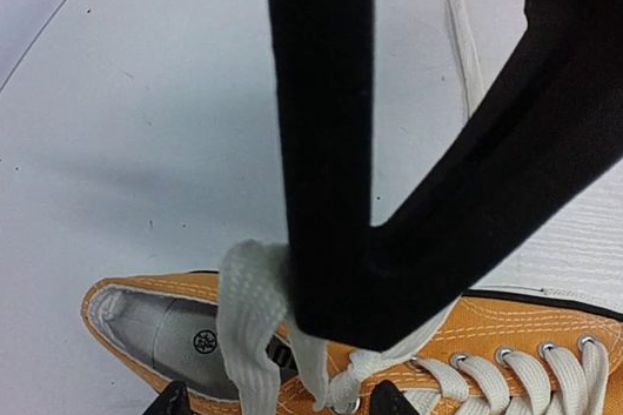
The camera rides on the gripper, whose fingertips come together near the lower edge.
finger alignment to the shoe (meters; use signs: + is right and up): [+0.08, -0.01]
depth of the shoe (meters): 0.10
